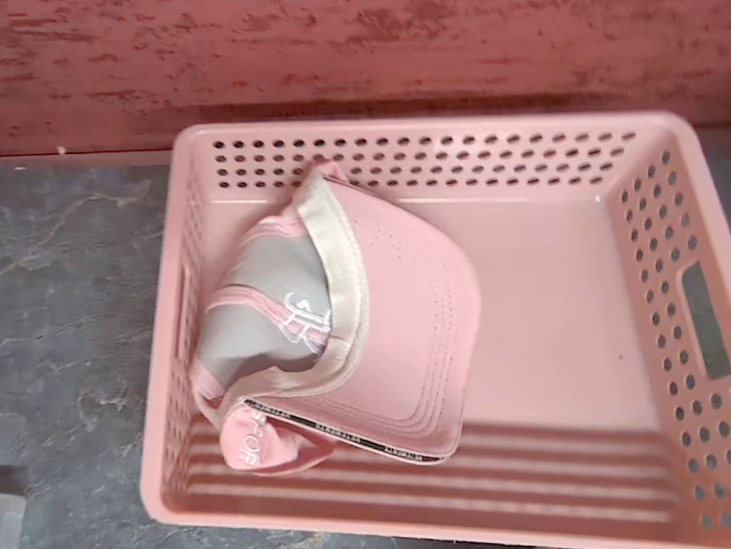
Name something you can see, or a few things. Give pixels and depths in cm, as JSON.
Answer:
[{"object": "pink cap", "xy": [383, 325], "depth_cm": 42.3}]

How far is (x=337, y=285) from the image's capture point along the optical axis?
0.43m

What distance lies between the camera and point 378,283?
42.8 centimetres

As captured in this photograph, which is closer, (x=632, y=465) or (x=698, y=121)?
(x=632, y=465)

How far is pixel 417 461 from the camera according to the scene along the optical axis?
35.7 centimetres

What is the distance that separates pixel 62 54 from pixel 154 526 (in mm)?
336

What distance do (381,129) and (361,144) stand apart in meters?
0.02

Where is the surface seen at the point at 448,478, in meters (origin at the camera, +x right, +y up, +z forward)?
(0.049, -0.126, 0.408)

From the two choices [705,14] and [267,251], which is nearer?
[267,251]

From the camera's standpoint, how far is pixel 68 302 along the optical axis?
417 millimetres

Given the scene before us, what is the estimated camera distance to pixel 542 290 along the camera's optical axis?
472mm

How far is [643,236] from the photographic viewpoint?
1.525ft

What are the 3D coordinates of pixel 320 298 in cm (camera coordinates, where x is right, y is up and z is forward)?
(-3.6, -1.7, 42.8)

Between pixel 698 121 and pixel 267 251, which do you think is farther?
pixel 698 121

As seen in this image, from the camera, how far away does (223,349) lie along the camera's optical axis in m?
0.37

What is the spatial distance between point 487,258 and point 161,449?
11.07 inches

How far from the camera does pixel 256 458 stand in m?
0.33

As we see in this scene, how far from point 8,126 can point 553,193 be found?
0.46 meters
